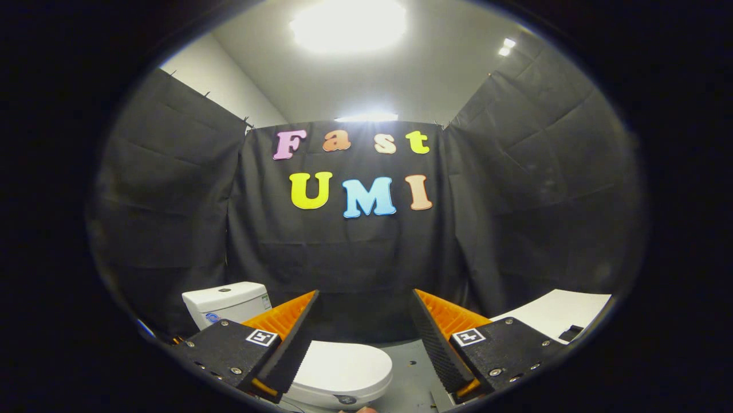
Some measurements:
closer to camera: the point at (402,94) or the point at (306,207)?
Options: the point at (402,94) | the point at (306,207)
the point at (306,207)

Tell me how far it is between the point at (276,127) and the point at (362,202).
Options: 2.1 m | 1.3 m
1.3 m

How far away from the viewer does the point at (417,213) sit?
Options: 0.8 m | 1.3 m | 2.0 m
1.3 m

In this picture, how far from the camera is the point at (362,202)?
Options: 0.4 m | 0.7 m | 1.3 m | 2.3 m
1.3 m

